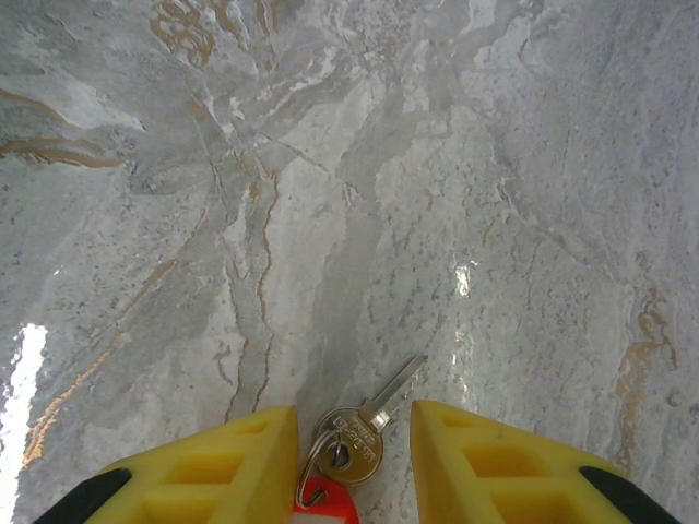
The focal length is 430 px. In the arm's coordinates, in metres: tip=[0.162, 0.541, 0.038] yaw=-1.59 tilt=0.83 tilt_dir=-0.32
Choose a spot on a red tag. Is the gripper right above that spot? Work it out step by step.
Red tag: pixel (322, 503)
Going straight down, the gripper lands at: (340, 423)
Offset right in the image: about -0.005 m
Offset up in the image: about -0.018 m
Image right, in the arm's axes = (cos(yaw), sin(yaw)) = (cos(-1.59), sin(-1.59)) = (-0.019, -1.000)
Image up, in the arm's axes = (-sin(yaw), cos(yaw)) = (1.000, -0.019)
Move = offset right * image right + offset up * image up = -0.005 * (-0.019, -1.000) + (-0.018) * (1.000, -0.019) = (-0.018, 0.005) m
New position = tip + move = (0.162, 0.541) + (-0.018, 0.005) = (0.144, 0.546) m
Length of the move = sqrt((-0.018)^2 + 0.005^2) = 0.019 m
Lined up (within 0.02 m)? 0.019 < 0.02, so yes
